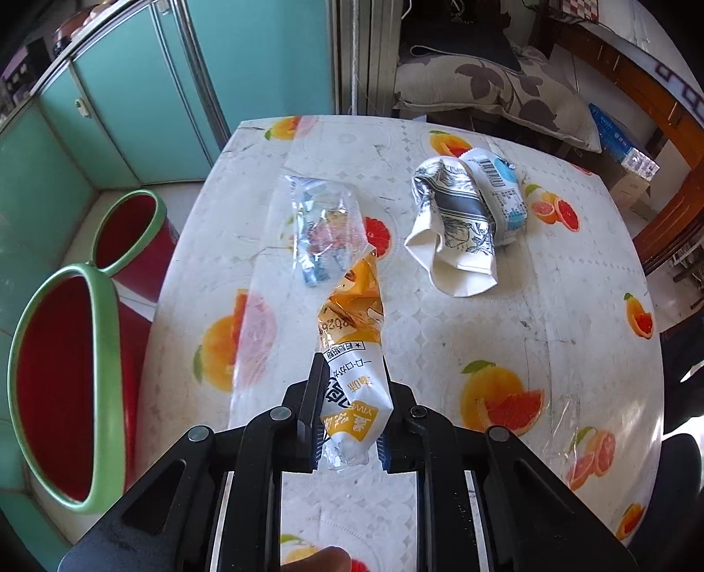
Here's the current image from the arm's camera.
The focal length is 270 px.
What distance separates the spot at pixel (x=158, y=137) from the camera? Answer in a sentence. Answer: Along the camera's viewing axis, the spot at pixel (x=158, y=137) is 617mm out.
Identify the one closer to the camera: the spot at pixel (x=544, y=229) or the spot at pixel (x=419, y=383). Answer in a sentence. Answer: Between the spot at pixel (x=544, y=229) and the spot at pixel (x=419, y=383), the lens is nearest to the spot at pixel (x=419, y=383).
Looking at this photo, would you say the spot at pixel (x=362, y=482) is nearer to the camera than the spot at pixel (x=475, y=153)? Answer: Yes
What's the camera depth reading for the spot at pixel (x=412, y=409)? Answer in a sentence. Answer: Relative to the camera, the spot at pixel (x=412, y=409) sits at a depth of 80mm.
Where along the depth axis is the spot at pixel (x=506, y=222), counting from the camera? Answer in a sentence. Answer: By my estimate, the spot at pixel (x=506, y=222) is 185mm from the camera.
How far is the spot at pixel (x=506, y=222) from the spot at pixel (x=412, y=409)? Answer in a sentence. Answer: The vector from the spot at pixel (x=506, y=222) to the spot at pixel (x=412, y=409) has a length of 176mm.
